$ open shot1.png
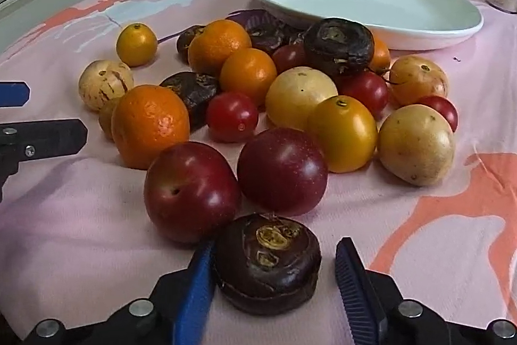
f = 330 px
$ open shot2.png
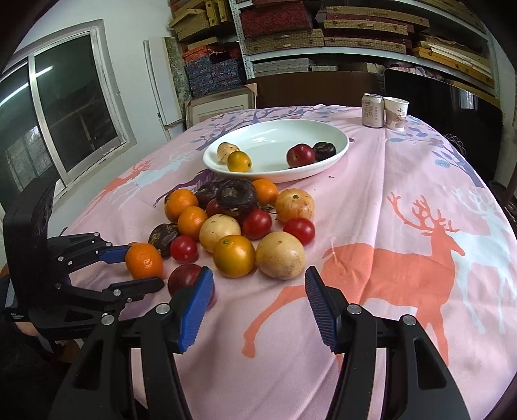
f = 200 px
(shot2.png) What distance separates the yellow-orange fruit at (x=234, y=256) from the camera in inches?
I'd estimate 6.2 inches.
